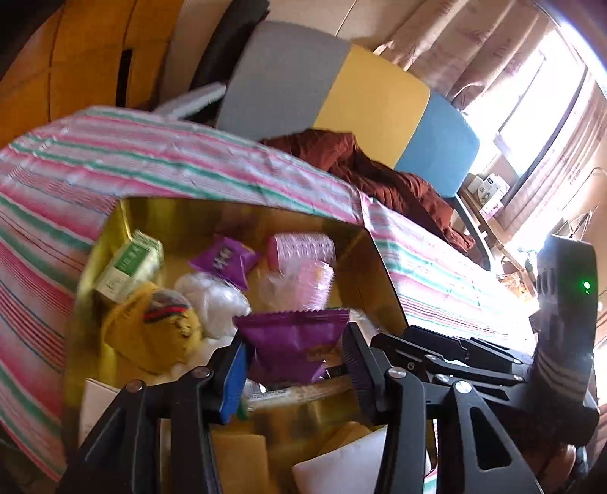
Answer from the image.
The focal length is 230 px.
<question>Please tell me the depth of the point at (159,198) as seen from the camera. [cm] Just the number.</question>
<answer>19</answer>
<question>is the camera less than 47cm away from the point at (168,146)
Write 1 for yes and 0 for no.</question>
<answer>1</answer>
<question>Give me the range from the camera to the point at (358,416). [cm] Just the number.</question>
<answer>19</answer>
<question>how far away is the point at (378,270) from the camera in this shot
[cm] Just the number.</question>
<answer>24</answer>
